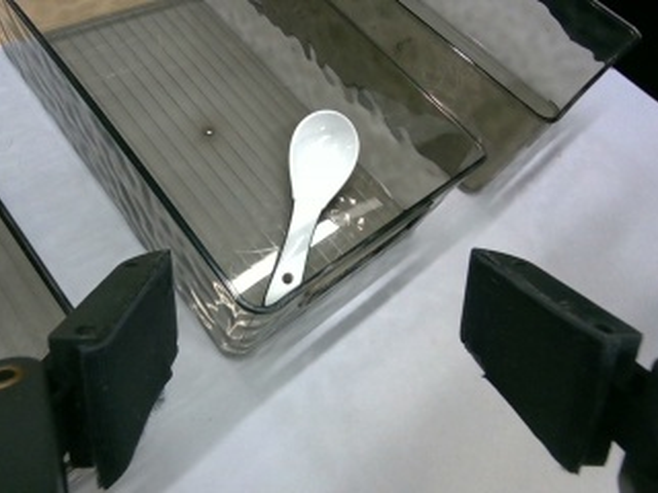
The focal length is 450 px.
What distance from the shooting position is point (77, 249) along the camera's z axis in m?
0.222

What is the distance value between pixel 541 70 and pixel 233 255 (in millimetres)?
313

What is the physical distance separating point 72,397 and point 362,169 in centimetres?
25.9

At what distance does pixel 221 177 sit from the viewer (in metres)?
0.267

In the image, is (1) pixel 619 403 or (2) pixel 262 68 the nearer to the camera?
(1) pixel 619 403

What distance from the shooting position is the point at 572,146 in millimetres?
385

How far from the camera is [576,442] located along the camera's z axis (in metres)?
0.075

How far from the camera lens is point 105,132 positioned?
177 millimetres

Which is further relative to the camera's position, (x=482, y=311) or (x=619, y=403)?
(x=482, y=311)

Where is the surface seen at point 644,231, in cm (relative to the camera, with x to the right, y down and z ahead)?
(23.8, -1.2, 36.1)

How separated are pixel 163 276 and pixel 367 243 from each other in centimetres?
11.0

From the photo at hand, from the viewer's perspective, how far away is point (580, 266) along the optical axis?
32.3cm

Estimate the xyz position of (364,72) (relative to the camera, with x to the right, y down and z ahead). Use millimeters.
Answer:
(20, -101, 263)

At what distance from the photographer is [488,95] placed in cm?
27.1

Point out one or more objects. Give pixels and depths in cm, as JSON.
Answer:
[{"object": "white spoon", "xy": [313, 190], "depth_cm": 27.0}]

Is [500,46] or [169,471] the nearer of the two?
[169,471]

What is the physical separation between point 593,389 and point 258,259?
19.6cm

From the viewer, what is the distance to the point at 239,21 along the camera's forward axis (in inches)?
12.74
